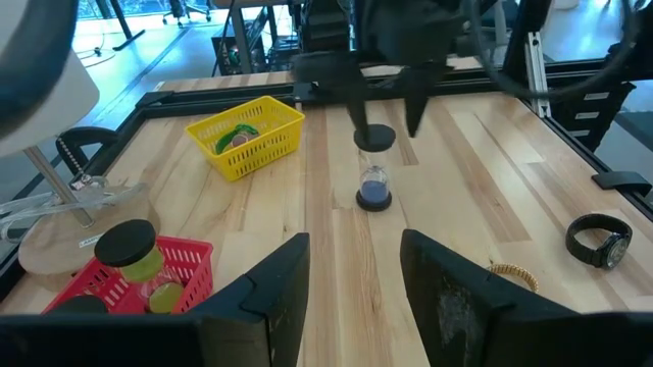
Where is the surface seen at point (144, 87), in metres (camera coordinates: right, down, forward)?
(-1.642, -0.887, 2.920)

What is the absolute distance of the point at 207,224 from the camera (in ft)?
1.37

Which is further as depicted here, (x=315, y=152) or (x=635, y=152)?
(x=635, y=152)

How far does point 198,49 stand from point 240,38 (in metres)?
2.10

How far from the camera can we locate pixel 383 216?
0.41m

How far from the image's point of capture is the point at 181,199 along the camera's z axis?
1.510 feet

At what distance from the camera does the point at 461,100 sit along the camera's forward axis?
0.62 meters

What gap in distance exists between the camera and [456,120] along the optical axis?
0.57m

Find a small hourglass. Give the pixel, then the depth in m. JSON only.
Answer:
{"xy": [374, 169], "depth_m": 0.419}

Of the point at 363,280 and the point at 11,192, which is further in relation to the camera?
the point at 11,192

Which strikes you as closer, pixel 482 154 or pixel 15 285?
pixel 15 285

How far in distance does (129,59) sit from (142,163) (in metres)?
3.77

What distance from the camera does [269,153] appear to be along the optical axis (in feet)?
1.62

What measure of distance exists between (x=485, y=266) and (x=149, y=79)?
135.79 inches

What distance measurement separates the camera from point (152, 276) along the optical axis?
284 millimetres

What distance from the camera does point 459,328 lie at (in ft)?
0.23

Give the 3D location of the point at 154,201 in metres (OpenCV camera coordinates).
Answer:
(-0.244, 0.021, 0.460)

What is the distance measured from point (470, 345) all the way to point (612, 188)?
48.5 cm
